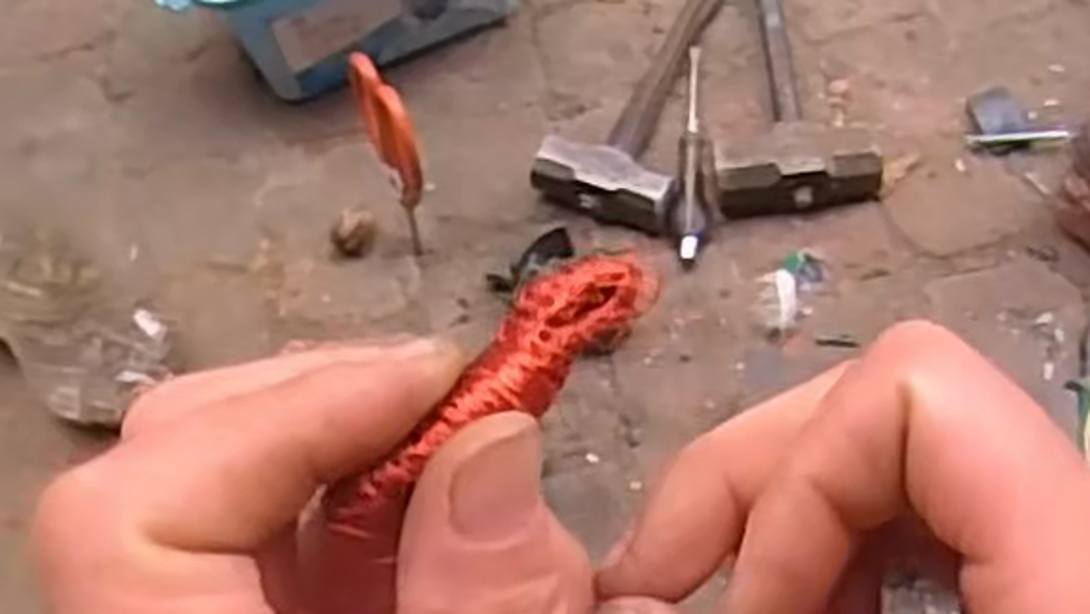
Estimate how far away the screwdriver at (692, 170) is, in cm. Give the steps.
Edge pixels: (695, 45), (693, 266)
True size parallel to the image plane ~ 16.8 cm
Size in pixels = sqrt((695 - 693)**2 + (266 - 45)**2) = 221 px
Focal length ~ 1300 px
Depth = focal length * true size / size in pixels = 1300 * 16.8 / 221 = 98.8 cm
